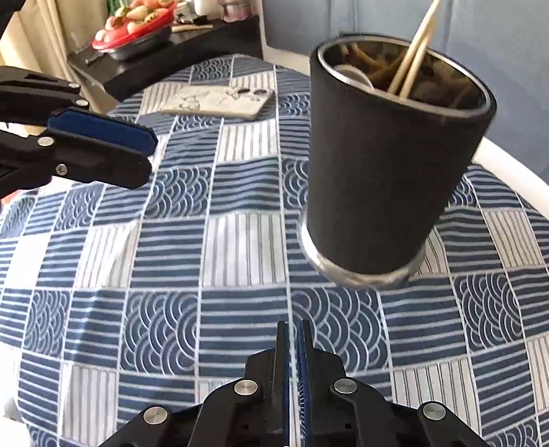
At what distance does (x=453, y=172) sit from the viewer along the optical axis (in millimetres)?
130

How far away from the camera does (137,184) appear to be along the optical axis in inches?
4.48

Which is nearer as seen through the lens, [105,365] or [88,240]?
[105,365]

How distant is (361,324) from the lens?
20.8 cm

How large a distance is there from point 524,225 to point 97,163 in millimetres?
393

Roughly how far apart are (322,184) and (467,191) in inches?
8.50

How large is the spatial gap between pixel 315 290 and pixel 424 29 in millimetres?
214

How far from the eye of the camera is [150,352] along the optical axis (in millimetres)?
204

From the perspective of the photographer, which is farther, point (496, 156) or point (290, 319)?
point (496, 156)

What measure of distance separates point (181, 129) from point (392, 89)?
0.29 meters

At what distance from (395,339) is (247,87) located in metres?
0.41

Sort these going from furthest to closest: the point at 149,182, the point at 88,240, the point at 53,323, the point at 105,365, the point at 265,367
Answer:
the point at 149,182, the point at 88,240, the point at 53,323, the point at 105,365, the point at 265,367

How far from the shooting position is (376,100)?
109 mm

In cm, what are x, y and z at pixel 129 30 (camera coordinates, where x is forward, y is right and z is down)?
(37.8, -25.3, -34.5)

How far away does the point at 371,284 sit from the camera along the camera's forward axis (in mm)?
222

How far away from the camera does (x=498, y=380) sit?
0.16 metres

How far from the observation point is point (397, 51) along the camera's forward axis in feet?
0.53

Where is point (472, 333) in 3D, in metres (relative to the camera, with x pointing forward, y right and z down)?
(0.190, 0.169, 0.089)

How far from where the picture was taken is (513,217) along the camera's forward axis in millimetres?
254

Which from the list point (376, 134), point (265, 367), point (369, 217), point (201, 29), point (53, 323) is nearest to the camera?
point (265, 367)

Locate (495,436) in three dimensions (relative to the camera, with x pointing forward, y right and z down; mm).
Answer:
(133, 181, 166)

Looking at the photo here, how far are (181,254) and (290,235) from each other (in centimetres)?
10.2

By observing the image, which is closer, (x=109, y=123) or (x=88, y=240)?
(x=109, y=123)
